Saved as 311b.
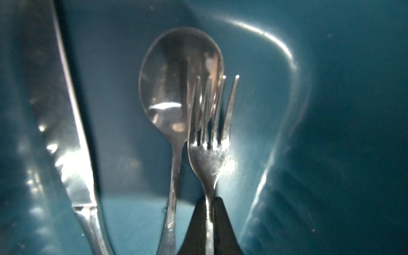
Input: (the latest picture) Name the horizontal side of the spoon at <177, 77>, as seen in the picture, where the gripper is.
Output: right
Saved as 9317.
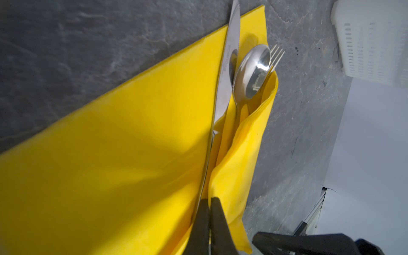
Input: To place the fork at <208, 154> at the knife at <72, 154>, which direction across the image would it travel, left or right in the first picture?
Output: left
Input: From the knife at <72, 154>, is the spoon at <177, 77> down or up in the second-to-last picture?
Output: up
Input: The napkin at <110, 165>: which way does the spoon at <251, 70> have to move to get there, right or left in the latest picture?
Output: left
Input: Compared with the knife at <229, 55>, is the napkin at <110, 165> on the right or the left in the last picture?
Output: left
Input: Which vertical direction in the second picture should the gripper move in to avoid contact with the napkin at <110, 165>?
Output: down
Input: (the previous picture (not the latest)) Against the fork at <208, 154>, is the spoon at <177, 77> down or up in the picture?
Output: up
